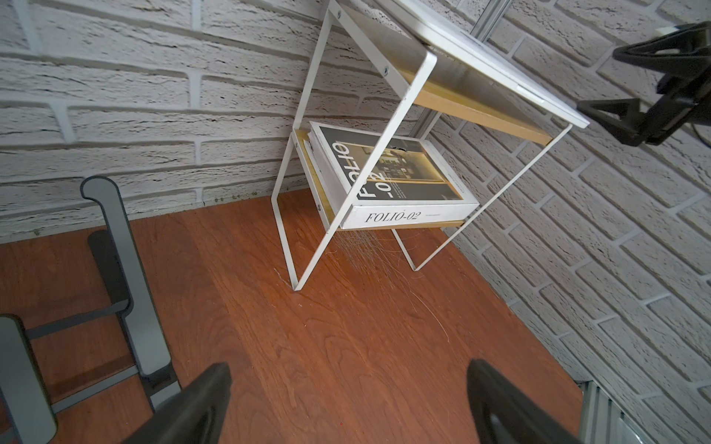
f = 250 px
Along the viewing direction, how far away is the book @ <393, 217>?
about 35.3 centimetres
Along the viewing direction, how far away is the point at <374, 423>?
about 36.2 centimetres
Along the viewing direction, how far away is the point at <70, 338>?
about 28.4 centimetres
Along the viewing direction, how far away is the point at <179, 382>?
about 29.3 centimetres
